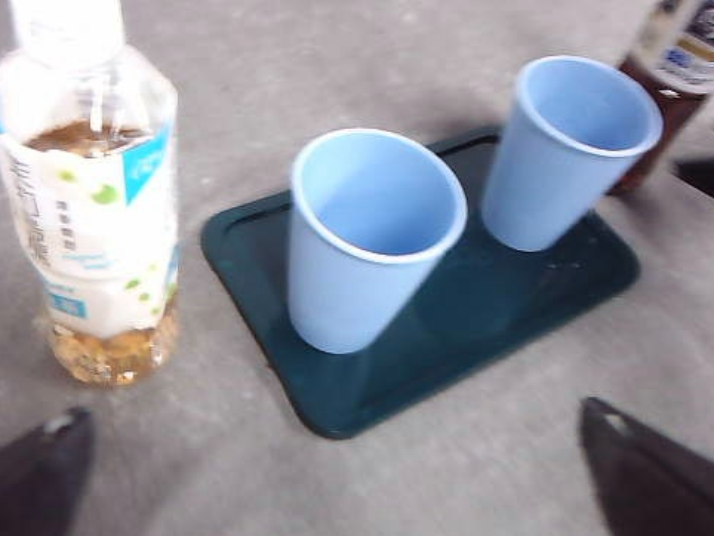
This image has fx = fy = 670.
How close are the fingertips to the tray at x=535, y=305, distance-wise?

Around 33.5 cm to the tray at x=535, y=305.

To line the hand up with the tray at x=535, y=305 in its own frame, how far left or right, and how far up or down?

Move the gripper 12.6 cm to the right and 10.8 cm down.

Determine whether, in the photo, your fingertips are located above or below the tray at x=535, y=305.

In the photo, the fingertips are below the tray at x=535, y=305.

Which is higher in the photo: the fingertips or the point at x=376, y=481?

The fingertips are higher in the photo.

